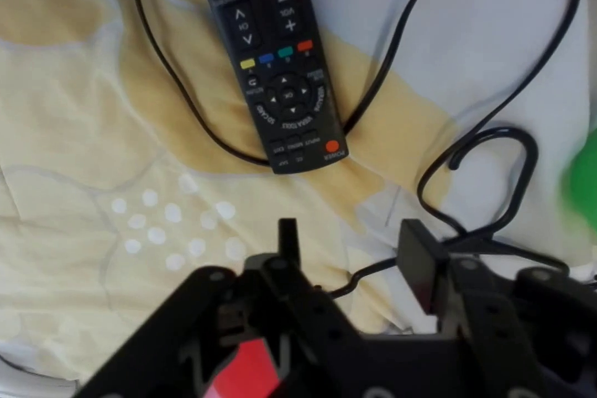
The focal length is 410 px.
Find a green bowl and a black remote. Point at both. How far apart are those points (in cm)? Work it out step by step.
Green bowl: pixel (596, 176), depth ≈ 26.3 cm
Black remote: pixel (267, 26), depth ≈ 20.7 cm
Offset across the image ≈ 22.4 cm
Depth offset = 26.3 − 20.7 = 5.6 cm
Straight-line distance = √(offset across the image² + depth offset²) = √(22.4² + 5.6²) = 23.1 cm
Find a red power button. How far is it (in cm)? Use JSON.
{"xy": [333, 145], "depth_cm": 24.7}
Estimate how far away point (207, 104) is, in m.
0.244
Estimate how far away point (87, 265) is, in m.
0.309
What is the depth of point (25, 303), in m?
0.326
